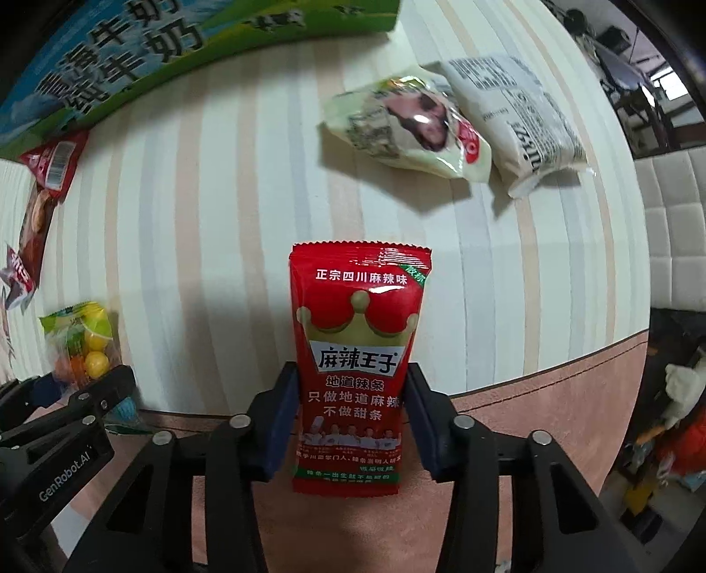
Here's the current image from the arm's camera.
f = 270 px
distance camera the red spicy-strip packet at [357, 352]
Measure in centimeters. About 9.7 centimeters from the camera.
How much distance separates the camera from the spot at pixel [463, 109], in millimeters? Depth: 108 millimeters.
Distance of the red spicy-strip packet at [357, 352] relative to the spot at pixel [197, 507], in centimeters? Straight line: 17.3 centimeters.
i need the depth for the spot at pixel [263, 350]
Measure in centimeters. I'd say 11.8 centimeters.
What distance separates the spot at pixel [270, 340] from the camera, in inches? I'd say 4.6 inches.
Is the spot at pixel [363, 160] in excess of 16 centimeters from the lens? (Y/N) N
